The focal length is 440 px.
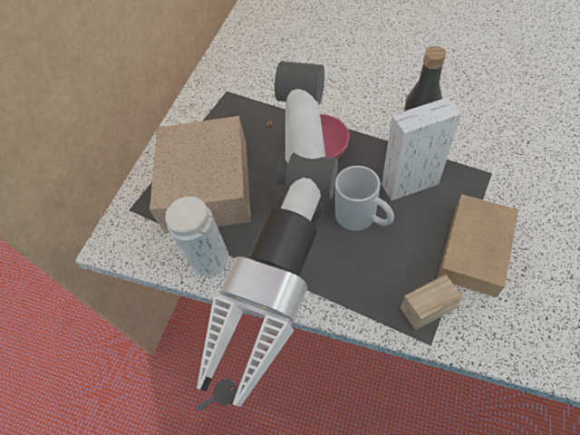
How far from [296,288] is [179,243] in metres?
0.223

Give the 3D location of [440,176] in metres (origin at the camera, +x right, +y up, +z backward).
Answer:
(0.265, 0.072, -0.770)

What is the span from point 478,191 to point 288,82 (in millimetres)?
409

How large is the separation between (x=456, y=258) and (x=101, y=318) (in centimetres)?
117.9

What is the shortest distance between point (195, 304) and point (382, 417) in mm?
659

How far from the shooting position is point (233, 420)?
122.2cm

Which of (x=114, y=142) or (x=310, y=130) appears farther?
(x=114, y=142)

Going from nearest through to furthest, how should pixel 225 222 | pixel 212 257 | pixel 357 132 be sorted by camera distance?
pixel 212 257 < pixel 225 222 < pixel 357 132

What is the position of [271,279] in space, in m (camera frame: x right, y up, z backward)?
(-0.021, -0.070, -0.494)

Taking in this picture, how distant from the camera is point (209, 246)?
0.656 meters

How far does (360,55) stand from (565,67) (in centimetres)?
43.2

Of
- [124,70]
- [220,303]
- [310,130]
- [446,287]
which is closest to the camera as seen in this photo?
[220,303]

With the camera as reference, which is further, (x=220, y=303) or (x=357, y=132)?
(x=357, y=132)

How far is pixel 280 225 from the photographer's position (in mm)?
519

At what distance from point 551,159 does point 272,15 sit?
73.1 centimetres

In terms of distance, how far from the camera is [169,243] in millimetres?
773

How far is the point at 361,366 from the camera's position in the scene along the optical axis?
1.272m

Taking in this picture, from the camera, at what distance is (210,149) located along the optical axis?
0.778 m

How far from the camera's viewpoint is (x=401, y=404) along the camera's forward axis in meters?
1.208

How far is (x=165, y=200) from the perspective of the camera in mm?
726

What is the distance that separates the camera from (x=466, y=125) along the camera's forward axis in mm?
862

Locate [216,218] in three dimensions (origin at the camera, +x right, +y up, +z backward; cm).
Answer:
(-12.8, -0.2, -76.0)
